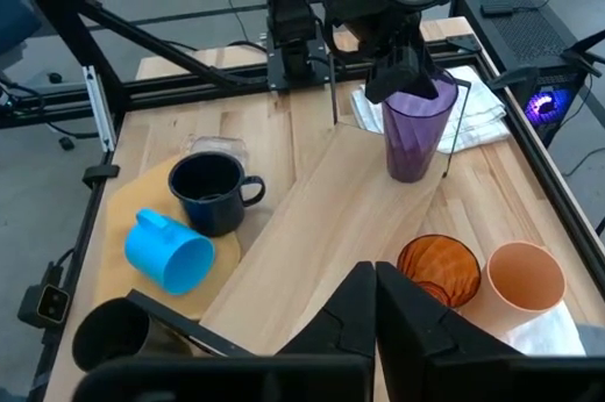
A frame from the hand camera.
Input: Approaching the light orange cup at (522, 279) to sweep it apart from the navy mug at (207, 174): come at it from the right or left, in camera terms?
Output: left
Input: Rotate the picture 90 degrees clockwise: which edge, top or bottom, is the light orange cup now closer to?
Output: bottom
Input: Sweeping your gaze from the left side of the picture, which of the purple tumbler or the bright blue mug at (168, 250) would you notice later?
Output: the purple tumbler
Input: Sweeping across the picture rightward, which of the navy mug at (207, 174) or the purple tumbler gets touched last?
Output: the purple tumbler
Input: With scissors working down from the picture's top, which of the light orange cup or the navy mug at (207, 174) do they reach first?
Output: the navy mug
